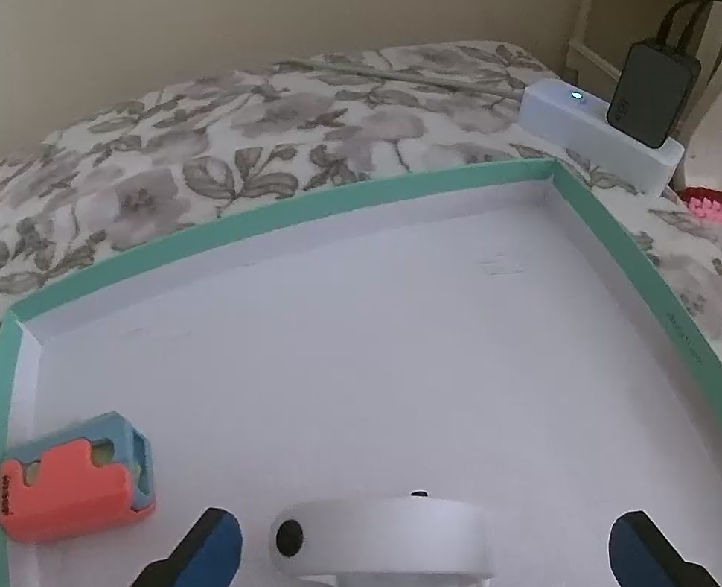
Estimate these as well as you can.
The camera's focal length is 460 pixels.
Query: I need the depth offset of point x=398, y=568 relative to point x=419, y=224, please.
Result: around -138 millimetres
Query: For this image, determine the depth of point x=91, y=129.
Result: around 364 millimetres
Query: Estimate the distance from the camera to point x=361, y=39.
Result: around 437 millimetres
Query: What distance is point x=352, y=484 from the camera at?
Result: around 147 millimetres
